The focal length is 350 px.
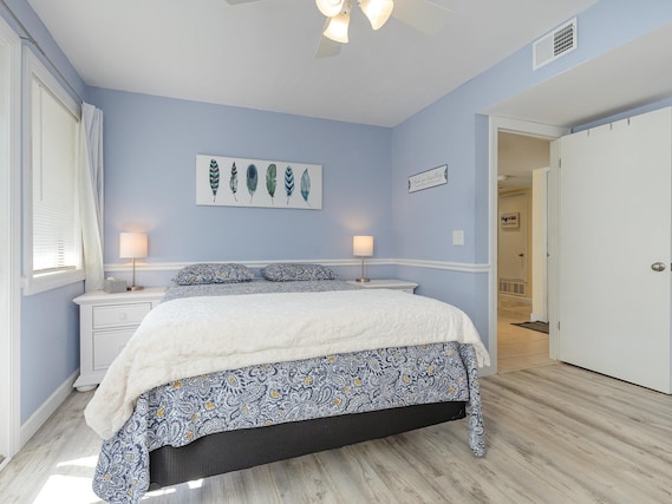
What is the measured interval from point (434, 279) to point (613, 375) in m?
1.57

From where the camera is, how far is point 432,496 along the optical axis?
4.89 feet

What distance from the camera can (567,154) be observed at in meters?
3.13

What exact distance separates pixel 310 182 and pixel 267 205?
523 mm

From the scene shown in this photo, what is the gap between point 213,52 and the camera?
2483 millimetres

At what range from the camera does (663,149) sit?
8.32ft

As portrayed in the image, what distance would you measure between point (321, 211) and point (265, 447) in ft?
8.77

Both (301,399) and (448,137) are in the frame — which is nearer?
(301,399)

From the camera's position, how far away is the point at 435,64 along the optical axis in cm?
267

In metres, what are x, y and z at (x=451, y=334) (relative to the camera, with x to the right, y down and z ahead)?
(0.57, 0.41, 1.76)

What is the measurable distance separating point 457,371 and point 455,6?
2.01 meters

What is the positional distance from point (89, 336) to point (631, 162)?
4266 mm

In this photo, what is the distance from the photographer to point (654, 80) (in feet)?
7.66

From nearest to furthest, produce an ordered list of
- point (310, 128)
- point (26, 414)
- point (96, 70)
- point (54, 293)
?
1. point (26, 414)
2. point (54, 293)
3. point (96, 70)
4. point (310, 128)

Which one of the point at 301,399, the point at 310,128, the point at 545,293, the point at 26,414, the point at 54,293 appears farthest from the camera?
the point at 545,293

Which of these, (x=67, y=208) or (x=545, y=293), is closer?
(x=67, y=208)

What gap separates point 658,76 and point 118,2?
10.8ft

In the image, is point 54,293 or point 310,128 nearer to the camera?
point 54,293

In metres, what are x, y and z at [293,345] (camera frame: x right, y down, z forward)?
(-0.18, 0.39, 1.49)

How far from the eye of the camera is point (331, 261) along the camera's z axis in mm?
3826

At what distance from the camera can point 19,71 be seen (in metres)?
1.85

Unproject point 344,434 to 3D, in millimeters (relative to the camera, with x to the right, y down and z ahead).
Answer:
(36, 817, 1577)

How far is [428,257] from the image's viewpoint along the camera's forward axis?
11.6ft
